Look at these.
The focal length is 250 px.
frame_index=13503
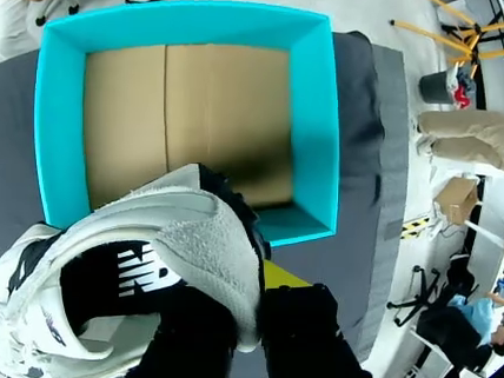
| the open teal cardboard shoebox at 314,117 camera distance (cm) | 33 |
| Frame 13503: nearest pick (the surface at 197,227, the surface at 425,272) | surface at 197,227 |
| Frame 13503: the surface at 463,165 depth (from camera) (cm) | 131 |
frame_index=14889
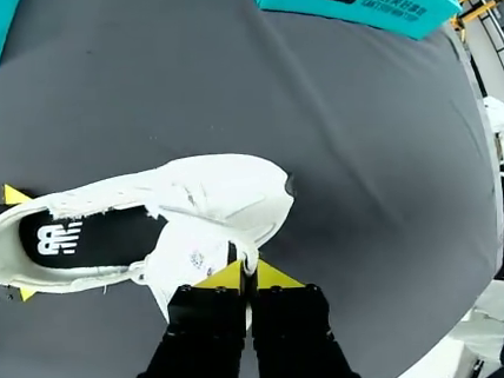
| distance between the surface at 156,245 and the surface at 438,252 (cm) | 44 |
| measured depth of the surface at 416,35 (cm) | 34 |
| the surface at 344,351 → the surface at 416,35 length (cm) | 58 |
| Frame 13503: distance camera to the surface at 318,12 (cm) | 112 |
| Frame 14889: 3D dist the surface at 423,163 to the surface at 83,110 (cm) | 48 |
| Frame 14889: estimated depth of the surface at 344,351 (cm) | 28 |
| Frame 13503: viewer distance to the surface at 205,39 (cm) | 33 |
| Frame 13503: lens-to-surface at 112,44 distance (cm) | 29 |
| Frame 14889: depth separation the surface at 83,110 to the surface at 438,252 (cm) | 12 |
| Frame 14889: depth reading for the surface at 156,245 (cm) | 19 |
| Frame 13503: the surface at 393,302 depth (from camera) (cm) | 178 |
